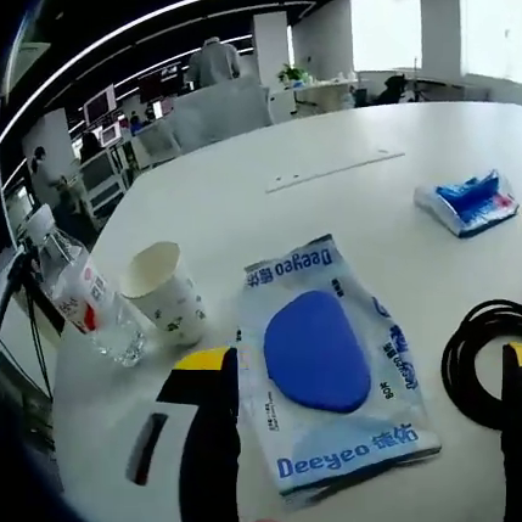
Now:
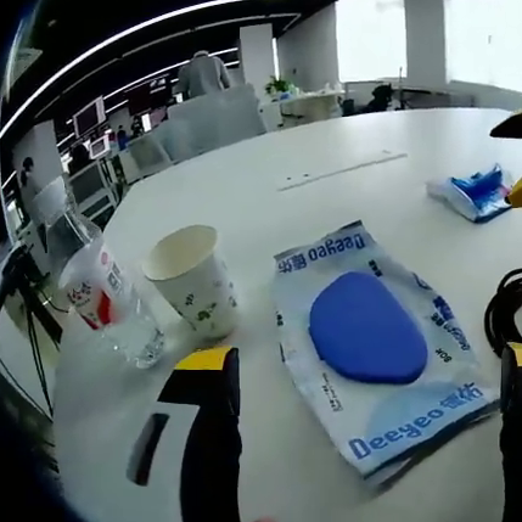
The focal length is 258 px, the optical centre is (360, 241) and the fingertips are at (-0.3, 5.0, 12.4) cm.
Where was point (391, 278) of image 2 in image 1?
[351, 300]
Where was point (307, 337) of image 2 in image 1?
[260, 355]
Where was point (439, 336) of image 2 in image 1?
[387, 369]
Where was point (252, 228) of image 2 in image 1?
[233, 234]
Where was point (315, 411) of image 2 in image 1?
[254, 428]
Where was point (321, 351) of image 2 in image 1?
[271, 370]
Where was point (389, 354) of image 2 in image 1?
[332, 382]
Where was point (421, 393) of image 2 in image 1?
[356, 426]
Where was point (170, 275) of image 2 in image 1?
[140, 293]
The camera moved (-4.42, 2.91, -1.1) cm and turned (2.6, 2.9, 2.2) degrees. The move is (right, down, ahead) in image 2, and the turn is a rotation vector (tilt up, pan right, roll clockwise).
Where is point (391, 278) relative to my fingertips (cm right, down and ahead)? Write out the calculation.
In image 1: (351, 300)
Lens distortion: small
Without the rotation = (351, 300) rotated by (-2.6, -2.9, -2.2) degrees = (340, 313)
Disparity in x = 340 - 391 = -51 px
Pixels from centre = 340 - 360 = -20 px
Depth = (focal length * move right - pixels from centre * move ahead) / disparity = (258 * (-4.42) - (-20) * (-1.1)) / (-51) = (-1140.36 - 22) / (-51) = -1162.36 / (-51) = 22.8 cm
Right of the camera = (x - centre x) * depth / focal length = (391 - 360) * 22.8 / 258 = 2.7 cm
Down from the camera = (y - centre y) * depth / focal length = (278 - 241) * 22.8 / 258 = 3.3 cm
From the fingertips = (right, down, depth) - fingertips = (2.7, 3.3, 22.8) - (-0.3, 5.0, 12.4) = (3.0, -1.7, 10.4) cm
Is that point where the fingertips would close? no
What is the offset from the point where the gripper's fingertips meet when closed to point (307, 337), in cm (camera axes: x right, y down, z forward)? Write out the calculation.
In image 1: (260, 355)
Lens distortion: too large to triangulate
Depth ≈ 18.2 cm
Right of the camera ≈ -4.0 cm
Down from the camera ≈ 7.3 cm
From the fingertips = (right, down, depth) - fingertips = (-4.0, 7.3, 18.2) - (-0.3, 5.0, 12.4) = (-3.7, 2.3, 5.8) cm
Is that point where the fingertips would close? no
